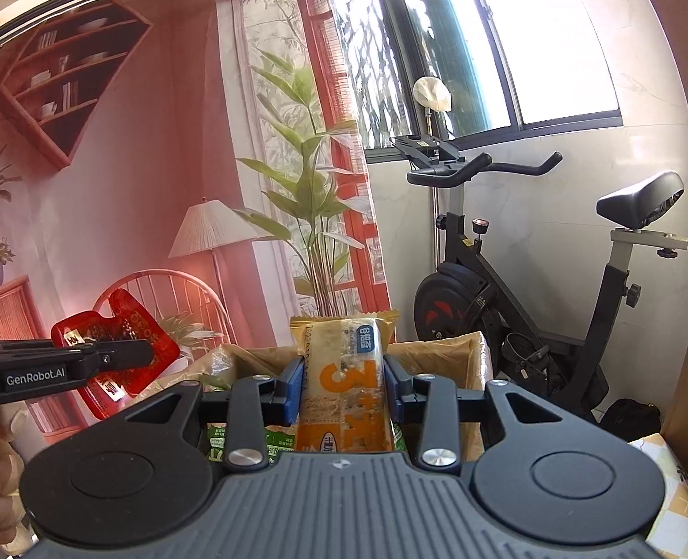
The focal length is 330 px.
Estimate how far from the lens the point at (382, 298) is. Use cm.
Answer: 104.6 centimeters
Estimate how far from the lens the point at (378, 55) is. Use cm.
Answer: 142.6 centimeters
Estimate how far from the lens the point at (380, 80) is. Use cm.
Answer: 145.2 centimeters
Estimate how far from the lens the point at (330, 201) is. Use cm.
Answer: 92.3 centimeters
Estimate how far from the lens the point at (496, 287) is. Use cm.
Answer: 94.8 centimeters
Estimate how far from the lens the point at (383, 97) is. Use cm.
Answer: 147.3 centimeters
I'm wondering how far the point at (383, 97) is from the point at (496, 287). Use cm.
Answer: 110.5 centimeters
